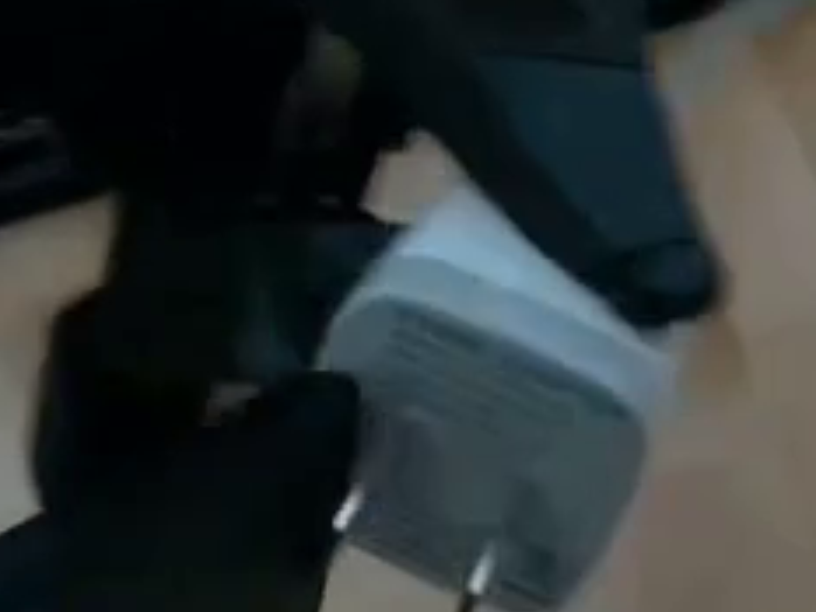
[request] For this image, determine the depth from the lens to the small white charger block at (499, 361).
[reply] Around 10.1 centimetres.
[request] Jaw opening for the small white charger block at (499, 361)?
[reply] Around 3.2 centimetres across.
